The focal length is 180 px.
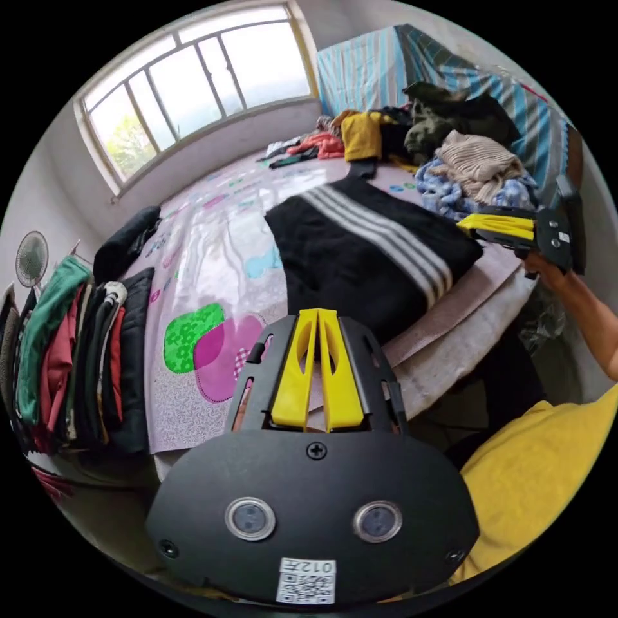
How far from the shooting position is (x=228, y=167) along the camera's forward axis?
1.076m

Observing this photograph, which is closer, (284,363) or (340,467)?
(340,467)

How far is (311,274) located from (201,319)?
0.646 feet

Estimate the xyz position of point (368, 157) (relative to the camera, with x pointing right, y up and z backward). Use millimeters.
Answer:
(201, 573, -492)

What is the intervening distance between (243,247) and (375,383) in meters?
0.369

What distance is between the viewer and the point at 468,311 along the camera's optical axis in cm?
18.6

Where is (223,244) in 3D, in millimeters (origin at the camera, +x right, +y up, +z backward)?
(-211, 165, -377)

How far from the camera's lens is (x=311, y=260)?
236 millimetres

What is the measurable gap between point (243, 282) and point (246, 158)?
1520 mm

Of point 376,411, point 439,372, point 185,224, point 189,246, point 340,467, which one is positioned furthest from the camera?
point 185,224

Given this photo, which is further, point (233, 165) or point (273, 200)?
point (233, 165)

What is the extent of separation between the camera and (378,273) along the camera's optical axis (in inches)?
7.56

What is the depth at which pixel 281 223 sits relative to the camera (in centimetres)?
27.8

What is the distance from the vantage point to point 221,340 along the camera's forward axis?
237 mm

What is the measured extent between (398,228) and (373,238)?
4.8 cm

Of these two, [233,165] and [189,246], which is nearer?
[189,246]

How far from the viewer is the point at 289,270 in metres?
0.248

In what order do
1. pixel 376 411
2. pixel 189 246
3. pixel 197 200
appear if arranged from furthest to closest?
pixel 197 200
pixel 189 246
pixel 376 411

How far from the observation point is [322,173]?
51.5 cm

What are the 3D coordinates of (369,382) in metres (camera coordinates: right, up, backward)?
(0.025, -0.030, -0.075)

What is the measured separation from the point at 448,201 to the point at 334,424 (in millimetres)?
459

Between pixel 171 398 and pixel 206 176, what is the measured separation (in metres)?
1.756

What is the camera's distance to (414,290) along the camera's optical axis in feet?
0.567
